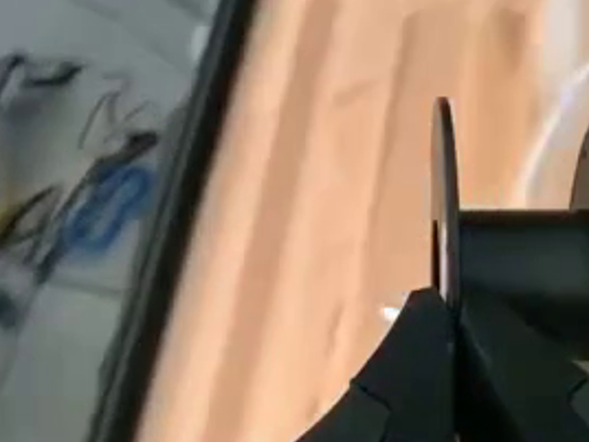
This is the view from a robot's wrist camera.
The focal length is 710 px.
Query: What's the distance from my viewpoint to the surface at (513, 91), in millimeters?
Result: Roughly 333 mm from the viewpoint.
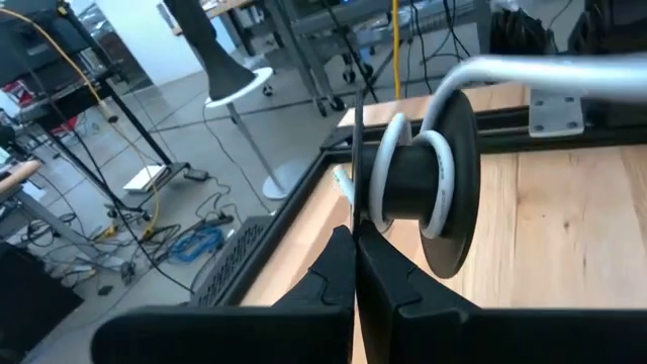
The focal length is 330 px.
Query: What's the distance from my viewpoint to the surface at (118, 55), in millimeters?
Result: Roughly 4812 mm from the viewpoint.
